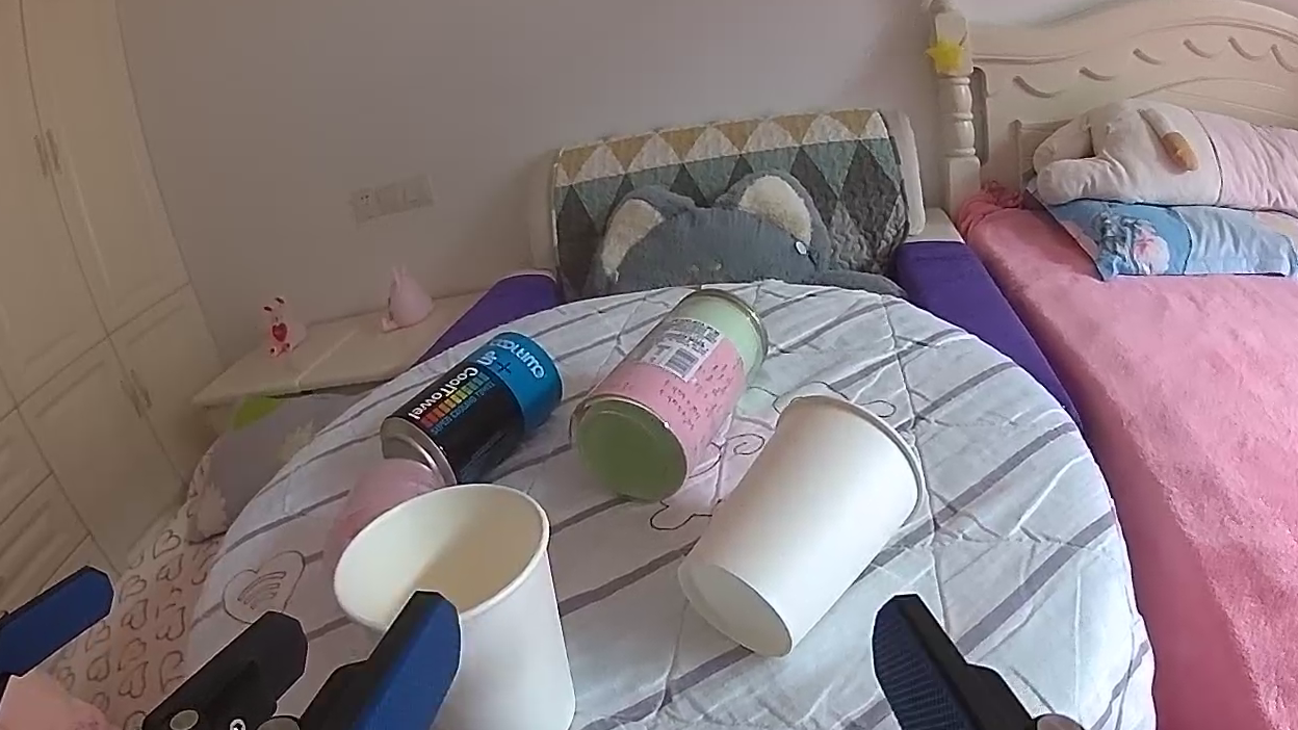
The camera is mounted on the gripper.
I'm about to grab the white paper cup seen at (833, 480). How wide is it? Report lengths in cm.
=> 5.8 centimeters
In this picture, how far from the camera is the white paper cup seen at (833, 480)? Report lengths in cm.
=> I'd estimate 23.5 centimeters.
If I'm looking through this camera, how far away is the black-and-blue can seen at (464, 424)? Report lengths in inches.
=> The camera is 14.1 inches from the black-and-blue can seen at (464, 424).
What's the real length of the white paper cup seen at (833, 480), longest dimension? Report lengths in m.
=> I'd guess 0.104 meters.
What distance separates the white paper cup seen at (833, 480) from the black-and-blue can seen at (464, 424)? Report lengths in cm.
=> Around 21.8 centimeters.
